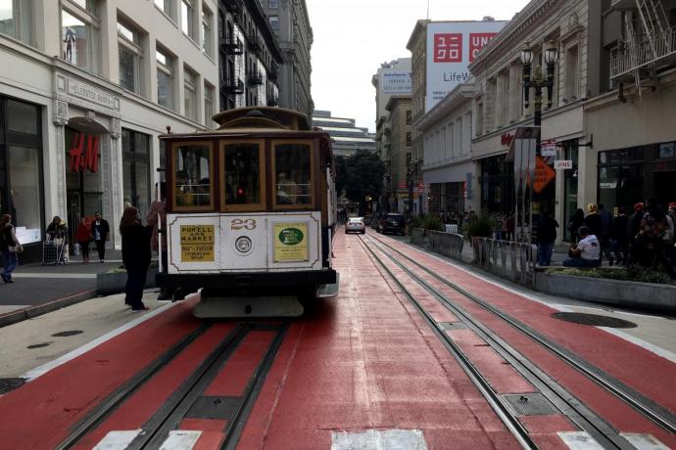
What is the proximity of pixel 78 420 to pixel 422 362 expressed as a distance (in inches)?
140

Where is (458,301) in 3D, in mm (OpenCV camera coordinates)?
(2258, 1435, 10727)

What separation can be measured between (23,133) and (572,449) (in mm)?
18029

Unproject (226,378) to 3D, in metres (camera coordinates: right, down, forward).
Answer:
(-1.14, 1.58, 5.91)

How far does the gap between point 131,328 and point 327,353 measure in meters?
3.42

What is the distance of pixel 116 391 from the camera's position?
551 cm

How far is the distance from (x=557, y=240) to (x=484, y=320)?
19157 mm

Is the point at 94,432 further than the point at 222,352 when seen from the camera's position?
No

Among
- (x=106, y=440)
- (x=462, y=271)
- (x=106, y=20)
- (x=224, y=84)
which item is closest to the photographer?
(x=106, y=440)

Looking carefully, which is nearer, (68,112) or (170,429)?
(170,429)

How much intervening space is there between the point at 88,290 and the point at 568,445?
10599 millimetres

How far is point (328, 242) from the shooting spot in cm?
885

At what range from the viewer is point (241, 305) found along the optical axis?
29.4ft

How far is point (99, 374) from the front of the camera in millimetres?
6141

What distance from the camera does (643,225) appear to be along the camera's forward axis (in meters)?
11.7

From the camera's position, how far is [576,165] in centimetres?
2470

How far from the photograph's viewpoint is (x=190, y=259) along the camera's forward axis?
27.5 feet

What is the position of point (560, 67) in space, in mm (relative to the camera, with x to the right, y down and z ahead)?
(10165, -7171, 26219)

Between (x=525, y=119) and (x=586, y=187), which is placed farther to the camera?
(x=525, y=119)

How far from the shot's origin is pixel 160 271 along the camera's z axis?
8562 mm

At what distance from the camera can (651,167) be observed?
18.8 meters

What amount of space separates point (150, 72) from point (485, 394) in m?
24.8

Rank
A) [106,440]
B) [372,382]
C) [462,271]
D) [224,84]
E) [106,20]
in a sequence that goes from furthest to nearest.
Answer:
[224,84] > [106,20] > [462,271] > [372,382] > [106,440]
